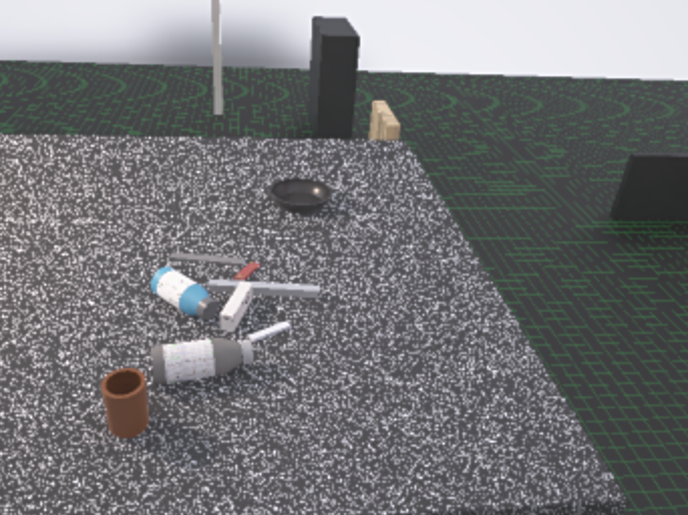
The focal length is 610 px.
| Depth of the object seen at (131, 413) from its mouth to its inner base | 59 millimeters |
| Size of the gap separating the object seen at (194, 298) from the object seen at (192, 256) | 74 millimeters |
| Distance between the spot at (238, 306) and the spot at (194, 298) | 63 millimeters |
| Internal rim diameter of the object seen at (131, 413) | 38 millimeters |
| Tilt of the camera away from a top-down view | 58° |
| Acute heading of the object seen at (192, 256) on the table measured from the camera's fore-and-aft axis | 90° |
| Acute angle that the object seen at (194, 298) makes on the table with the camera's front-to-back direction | 55° |
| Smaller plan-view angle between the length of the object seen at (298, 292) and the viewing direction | 86° |
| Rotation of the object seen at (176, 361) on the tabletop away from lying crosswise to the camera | 18° |
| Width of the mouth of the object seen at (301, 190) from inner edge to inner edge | 114 millimeters |
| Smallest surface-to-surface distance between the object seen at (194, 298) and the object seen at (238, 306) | 12 millimeters |
